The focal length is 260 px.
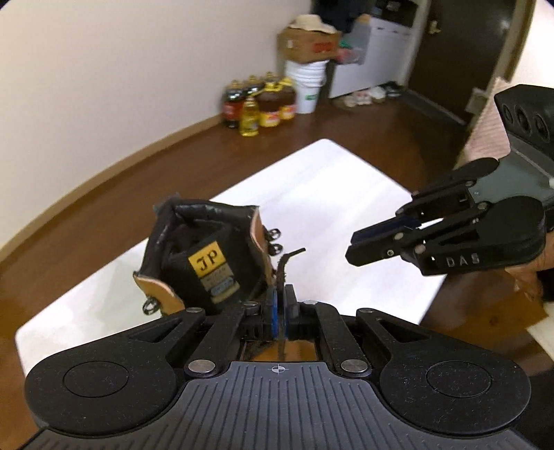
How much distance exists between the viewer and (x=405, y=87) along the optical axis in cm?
274.0

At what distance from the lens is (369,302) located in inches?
13.11

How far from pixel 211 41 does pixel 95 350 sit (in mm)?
1730

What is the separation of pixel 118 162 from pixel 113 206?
326mm

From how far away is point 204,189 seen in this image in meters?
1.354

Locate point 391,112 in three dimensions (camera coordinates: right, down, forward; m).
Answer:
(1.124, -1.146, 2.201)

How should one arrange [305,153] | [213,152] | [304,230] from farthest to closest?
[213,152], [305,153], [304,230]

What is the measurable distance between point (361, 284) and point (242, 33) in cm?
174.1

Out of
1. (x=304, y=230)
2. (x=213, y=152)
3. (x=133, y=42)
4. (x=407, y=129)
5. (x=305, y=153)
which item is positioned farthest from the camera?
(x=407, y=129)

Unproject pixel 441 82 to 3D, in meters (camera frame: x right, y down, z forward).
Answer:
(2.056, -1.824, 2.381)

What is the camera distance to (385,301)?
334 millimetres

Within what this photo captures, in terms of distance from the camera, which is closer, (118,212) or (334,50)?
(118,212)

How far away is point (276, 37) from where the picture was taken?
5.071 feet

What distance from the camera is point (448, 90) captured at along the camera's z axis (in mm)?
2375

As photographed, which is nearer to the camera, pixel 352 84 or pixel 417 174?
pixel 417 174

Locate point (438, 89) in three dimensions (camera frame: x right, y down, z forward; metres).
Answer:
(2.040, -1.761, 2.465)

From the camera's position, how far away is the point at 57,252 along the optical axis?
102.9 cm

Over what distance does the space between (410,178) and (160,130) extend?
1.670 metres

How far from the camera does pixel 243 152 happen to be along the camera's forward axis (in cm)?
156.4

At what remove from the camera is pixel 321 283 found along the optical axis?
350 mm

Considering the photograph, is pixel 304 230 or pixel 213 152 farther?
pixel 213 152

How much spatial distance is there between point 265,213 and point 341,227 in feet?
0.410

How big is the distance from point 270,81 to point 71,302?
5.817 feet
